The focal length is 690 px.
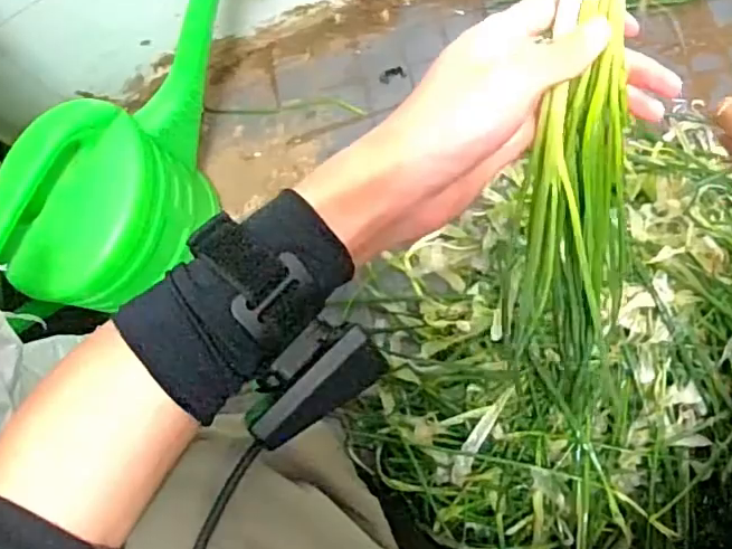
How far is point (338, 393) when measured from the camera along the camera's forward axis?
12.22 inches

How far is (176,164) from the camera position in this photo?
0.76m

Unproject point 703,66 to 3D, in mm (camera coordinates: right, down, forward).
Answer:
(431, -294, 810)

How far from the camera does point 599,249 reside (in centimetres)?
38.0

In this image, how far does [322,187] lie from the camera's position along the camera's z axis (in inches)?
11.04

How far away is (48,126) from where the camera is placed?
701mm

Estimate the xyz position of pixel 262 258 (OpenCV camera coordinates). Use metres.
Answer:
(-0.041, -0.007, 0.271)

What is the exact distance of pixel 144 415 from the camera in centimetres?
24.7

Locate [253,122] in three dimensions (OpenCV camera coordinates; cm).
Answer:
(-16.1, -20.8, 92.3)

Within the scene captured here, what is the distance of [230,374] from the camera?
272mm

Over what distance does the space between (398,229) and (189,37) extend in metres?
0.53

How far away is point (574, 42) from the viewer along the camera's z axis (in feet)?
0.94

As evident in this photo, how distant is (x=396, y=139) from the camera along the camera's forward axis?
28.1 centimetres
